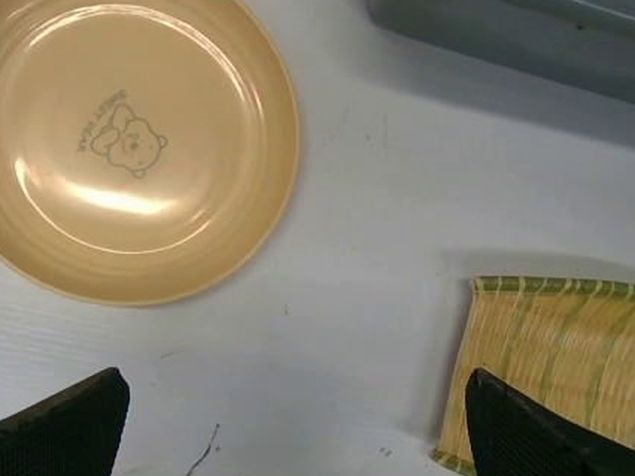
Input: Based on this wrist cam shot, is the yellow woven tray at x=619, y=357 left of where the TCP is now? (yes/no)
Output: No
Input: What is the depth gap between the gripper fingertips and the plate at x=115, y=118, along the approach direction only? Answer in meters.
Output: 0.219
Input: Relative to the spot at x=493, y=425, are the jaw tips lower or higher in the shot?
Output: Higher
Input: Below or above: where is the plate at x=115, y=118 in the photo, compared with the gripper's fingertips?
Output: Above
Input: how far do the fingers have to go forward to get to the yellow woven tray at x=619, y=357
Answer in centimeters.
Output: 16.8
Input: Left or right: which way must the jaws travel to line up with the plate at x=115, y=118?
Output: left
